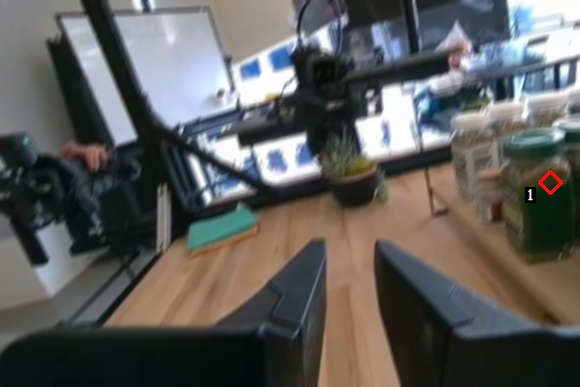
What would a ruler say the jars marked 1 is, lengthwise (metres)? 0.113
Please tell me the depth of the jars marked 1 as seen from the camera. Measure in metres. 0.279
